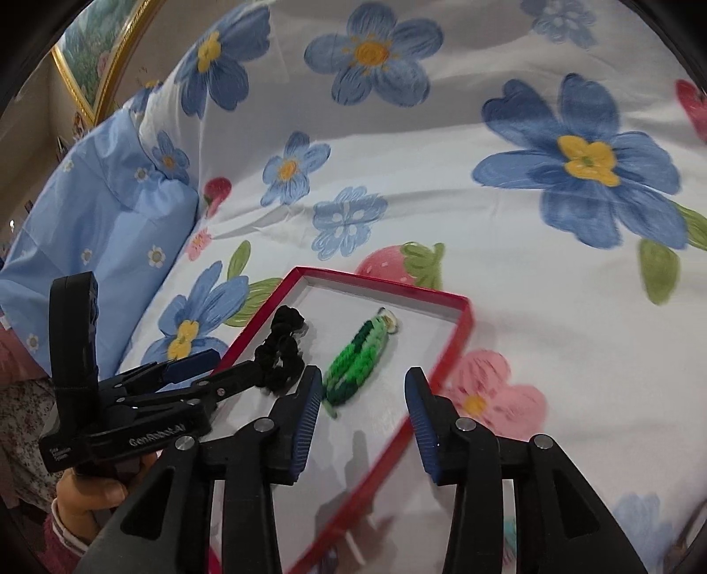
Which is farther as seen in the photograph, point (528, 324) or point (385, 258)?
point (385, 258)

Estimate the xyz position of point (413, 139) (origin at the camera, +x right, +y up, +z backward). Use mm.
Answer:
(71, 213, -305)

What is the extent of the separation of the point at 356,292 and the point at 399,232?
7.7 cm

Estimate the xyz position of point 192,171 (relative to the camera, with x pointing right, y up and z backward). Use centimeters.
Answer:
(-40.3, 31.8, -51.2)

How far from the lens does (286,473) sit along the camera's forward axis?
64mm

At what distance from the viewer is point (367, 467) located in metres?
0.158

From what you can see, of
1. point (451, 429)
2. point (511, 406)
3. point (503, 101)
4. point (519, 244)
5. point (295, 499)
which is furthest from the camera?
point (503, 101)

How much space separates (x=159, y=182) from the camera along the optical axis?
0.536m

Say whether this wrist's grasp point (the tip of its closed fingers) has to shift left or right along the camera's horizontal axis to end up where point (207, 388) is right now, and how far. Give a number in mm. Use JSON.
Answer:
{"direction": "left", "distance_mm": 93}

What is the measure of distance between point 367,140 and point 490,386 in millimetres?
339

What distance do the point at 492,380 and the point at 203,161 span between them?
2.094 ft

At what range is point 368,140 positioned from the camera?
331 mm

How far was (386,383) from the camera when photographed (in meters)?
0.193

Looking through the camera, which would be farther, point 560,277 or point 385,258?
point 385,258

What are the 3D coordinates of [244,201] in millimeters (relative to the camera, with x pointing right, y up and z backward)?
(-216, 191, -456)

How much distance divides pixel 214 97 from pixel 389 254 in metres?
0.435

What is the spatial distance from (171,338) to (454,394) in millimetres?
437

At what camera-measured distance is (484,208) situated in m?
0.230

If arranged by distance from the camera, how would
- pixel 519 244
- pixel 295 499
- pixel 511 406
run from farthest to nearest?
pixel 519 244
pixel 295 499
pixel 511 406

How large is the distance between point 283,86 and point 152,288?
0.501 metres

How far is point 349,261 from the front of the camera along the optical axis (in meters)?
0.295

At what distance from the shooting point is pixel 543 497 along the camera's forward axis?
0.146ft

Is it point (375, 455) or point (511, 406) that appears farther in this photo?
point (375, 455)

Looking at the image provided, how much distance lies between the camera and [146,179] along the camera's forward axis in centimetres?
54.2

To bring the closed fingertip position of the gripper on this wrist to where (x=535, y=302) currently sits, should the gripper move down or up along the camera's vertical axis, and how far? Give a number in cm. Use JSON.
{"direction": "up", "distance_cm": 3.7}

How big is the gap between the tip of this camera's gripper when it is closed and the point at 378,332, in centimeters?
8.0

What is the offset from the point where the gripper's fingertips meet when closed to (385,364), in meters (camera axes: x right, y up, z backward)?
(0.019, -0.011, -0.074)
